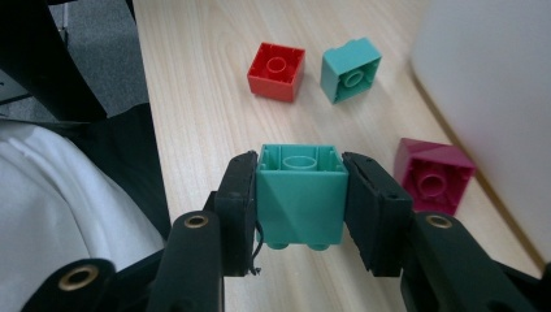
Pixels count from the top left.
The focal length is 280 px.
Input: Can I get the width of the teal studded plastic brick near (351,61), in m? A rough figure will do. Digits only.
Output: 0.04
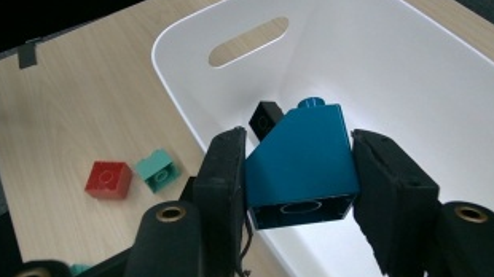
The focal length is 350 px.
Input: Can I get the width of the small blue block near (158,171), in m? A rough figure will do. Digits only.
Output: 0.03
